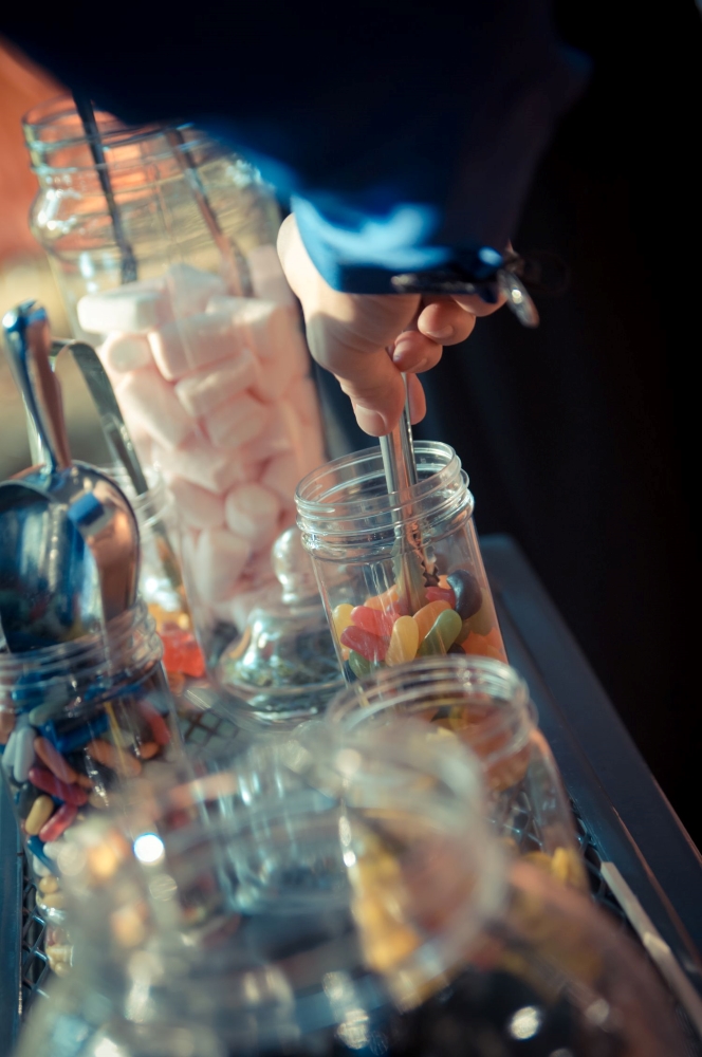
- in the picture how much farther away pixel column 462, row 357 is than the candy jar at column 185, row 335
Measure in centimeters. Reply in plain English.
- The depth of pixel column 462, row 357 minus the depth of the candy jar at column 185, row 335 comes out to 26.3 centimetres.
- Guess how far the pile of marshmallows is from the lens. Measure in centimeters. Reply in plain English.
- From where the picture was taken, the pile of marshmallows is about 71.0 centimetres away.
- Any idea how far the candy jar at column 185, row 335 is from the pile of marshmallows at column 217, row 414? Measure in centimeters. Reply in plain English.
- The distance of the candy jar at column 185, row 335 from the pile of marshmallows at column 217, row 414 is about 3.9 centimetres.
